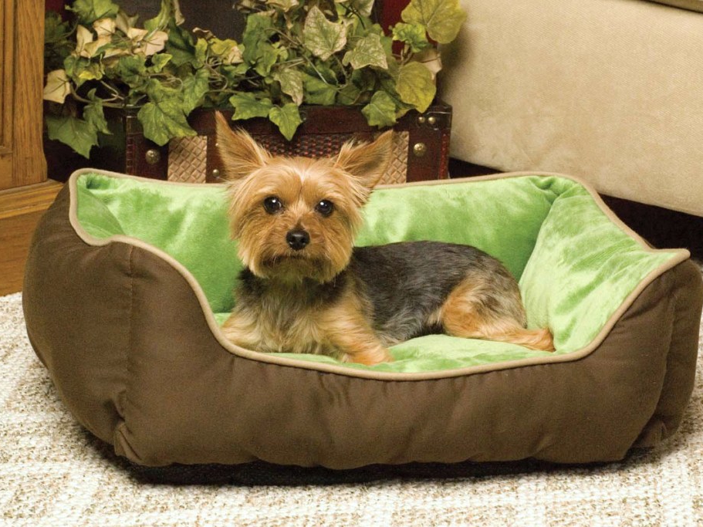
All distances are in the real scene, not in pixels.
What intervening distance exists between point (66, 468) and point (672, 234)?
2.22 meters

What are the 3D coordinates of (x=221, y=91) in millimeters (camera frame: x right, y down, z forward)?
(-376, -496, 2897)

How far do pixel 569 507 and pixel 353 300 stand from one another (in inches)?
26.4

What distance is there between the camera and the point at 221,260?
2.47 meters

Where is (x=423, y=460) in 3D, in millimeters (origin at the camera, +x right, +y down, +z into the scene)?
(123, 338, 1720)

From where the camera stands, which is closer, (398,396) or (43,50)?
(398,396)

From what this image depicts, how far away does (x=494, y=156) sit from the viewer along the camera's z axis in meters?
3.15

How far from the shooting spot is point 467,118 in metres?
3.17

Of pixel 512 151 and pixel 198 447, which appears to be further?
pixel 512 151

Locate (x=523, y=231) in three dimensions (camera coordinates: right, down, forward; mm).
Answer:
(435, -82, 2531)

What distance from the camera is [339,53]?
3.00m

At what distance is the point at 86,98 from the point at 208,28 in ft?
1.61

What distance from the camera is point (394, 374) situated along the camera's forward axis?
1702 mm

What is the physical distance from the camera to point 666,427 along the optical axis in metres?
1.85

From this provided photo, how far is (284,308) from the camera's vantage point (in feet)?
6.85

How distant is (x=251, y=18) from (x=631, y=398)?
1694 millimetres

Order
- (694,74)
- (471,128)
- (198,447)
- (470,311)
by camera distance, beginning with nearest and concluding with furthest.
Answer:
(198,447), (470,311), (694,74), (471,128)

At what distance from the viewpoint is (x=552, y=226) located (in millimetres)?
2407

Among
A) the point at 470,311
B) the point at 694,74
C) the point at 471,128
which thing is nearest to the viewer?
the point at 470,311

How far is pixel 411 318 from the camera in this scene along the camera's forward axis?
2.29 metres

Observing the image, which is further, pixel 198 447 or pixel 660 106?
pixel 660 106

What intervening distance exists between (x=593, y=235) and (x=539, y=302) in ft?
0.75

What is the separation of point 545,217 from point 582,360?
0.83 meters
